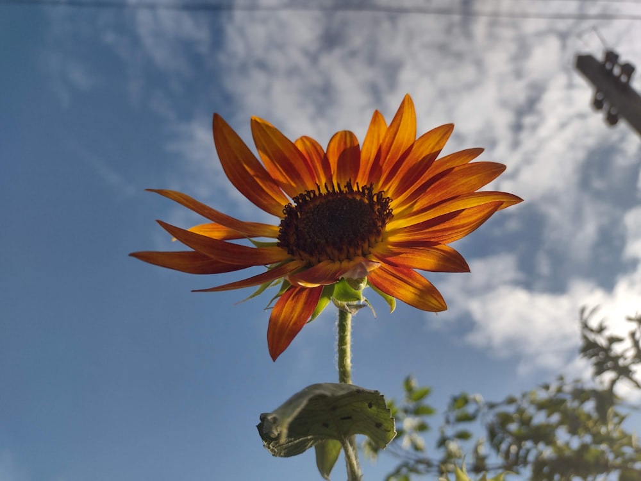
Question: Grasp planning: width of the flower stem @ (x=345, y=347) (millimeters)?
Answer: 4 millimeters

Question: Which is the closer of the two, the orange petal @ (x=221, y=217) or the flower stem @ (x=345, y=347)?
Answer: The flower stem

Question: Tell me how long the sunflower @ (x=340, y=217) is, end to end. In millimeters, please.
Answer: 157 millimeters

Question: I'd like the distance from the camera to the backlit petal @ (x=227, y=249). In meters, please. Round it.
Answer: 0.23 meters

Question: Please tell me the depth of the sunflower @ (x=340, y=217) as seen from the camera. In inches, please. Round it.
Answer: 11 inches

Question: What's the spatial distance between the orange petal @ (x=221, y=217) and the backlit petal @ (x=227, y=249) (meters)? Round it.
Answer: 0.03 meters

